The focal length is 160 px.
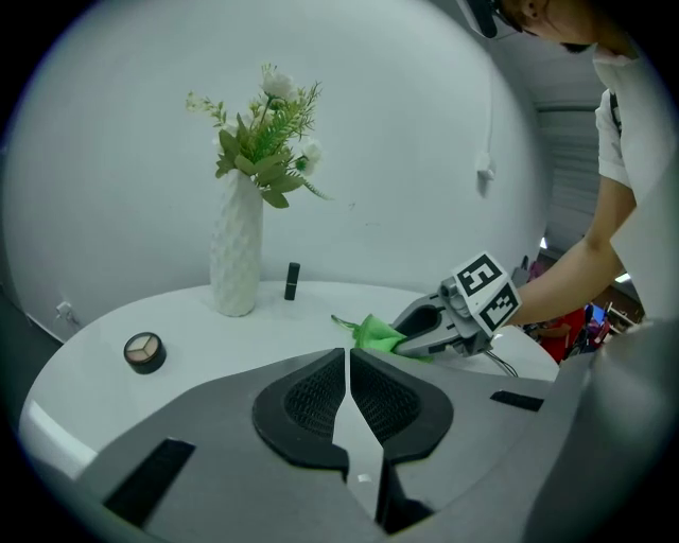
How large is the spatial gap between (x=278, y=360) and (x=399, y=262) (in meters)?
0.452

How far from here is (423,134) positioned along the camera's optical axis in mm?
364

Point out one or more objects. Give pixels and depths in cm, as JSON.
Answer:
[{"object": "cloth", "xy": [375, 333], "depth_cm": 21.8}]

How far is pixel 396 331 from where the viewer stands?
23.3 centimetres

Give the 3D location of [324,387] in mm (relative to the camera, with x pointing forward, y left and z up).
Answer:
(78, 11, -66)

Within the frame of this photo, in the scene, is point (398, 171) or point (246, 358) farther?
point (398, 171)

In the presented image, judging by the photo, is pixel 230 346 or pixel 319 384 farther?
pixel 230 346

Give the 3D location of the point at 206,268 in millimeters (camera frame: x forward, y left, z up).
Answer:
(318, 331, 6)

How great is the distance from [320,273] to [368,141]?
14.66 inches

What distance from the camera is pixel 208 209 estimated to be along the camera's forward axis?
283 mm

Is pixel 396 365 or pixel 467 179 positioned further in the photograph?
pixel 467 179

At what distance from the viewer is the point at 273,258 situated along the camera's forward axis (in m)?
0.381

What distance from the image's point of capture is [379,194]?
1.329ft

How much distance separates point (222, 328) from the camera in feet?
0.615

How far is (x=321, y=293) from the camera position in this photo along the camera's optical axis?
1.214 ft

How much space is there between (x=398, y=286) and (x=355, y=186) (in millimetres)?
363

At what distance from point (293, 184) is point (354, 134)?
27.2cm

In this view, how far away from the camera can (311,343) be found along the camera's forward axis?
0.732 feet
